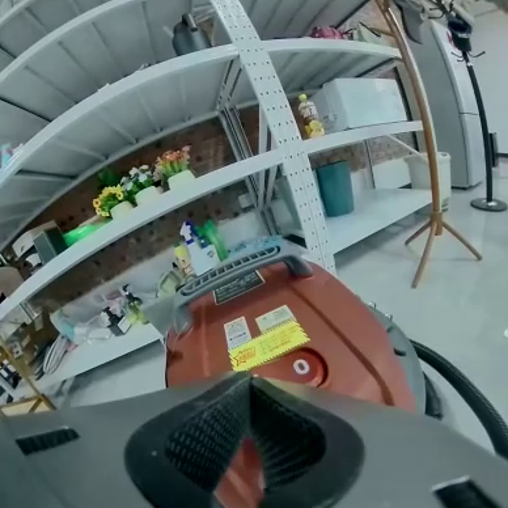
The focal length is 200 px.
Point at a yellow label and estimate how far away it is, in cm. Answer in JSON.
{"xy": [287, 337], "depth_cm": 14.9}
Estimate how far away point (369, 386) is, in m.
0.101
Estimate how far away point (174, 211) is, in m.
1.182
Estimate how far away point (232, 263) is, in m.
0.187
